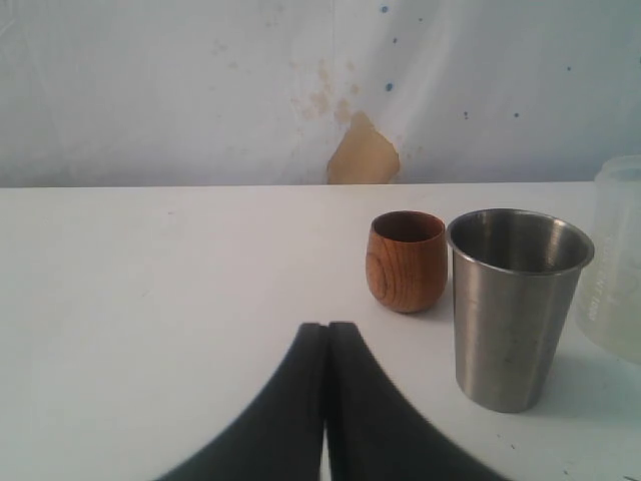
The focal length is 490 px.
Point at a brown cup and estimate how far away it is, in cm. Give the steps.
Position in the image: (406, 261)
Edges: (406, 211), (406, 312)
Span in the image = 312 − 211 = 101 px
Physical span ≈ 9.0 cm
Depth = focal length × physical span ÷ span in the image = 490 × 9.0 ÷ 101 = 43.7 cm
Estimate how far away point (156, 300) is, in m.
0.47
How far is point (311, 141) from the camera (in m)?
0.73
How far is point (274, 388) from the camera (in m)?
0.09
